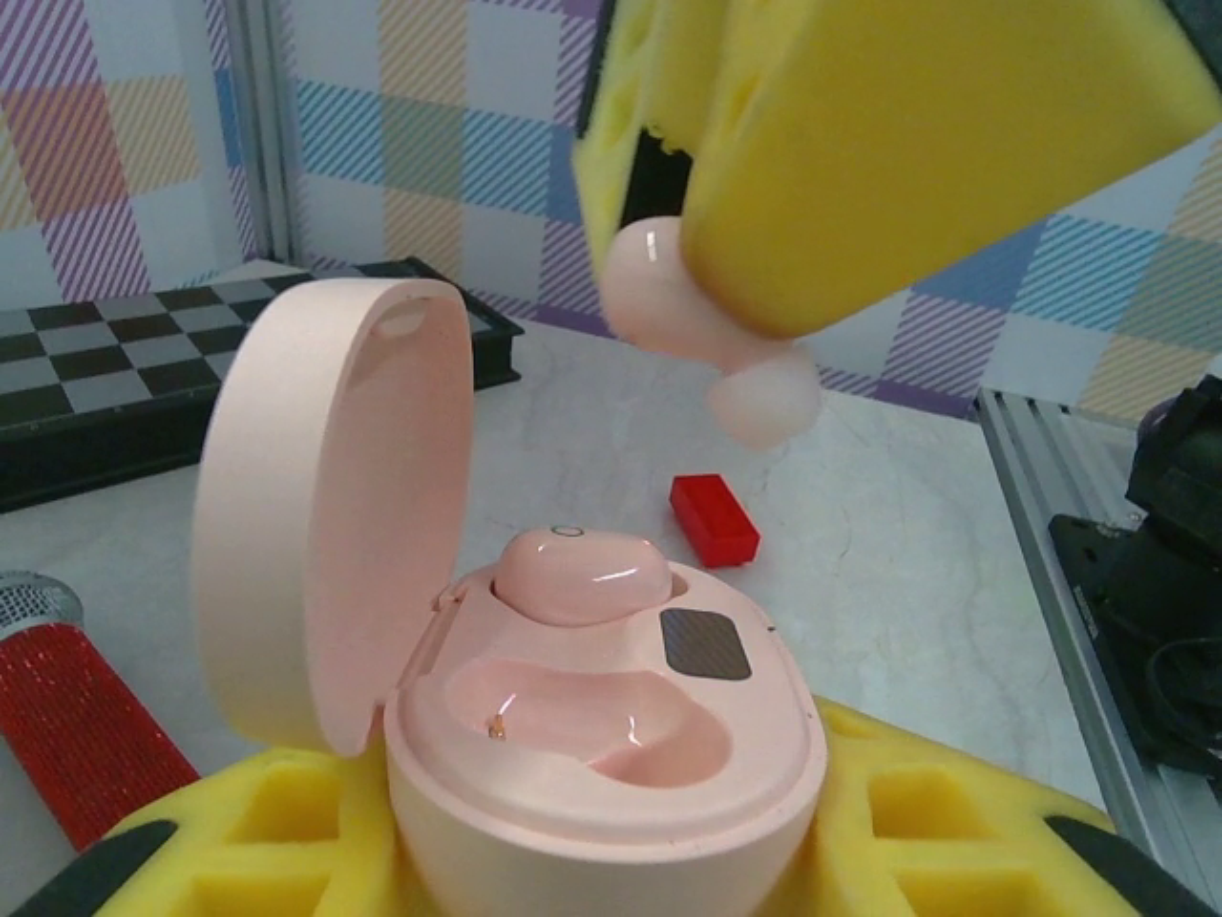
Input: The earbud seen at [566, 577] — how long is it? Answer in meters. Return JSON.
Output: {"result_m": 0.021}
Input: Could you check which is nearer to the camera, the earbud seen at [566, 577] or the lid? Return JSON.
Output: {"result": "lid"}
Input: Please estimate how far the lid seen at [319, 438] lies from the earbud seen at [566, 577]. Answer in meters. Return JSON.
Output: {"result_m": 0.035}
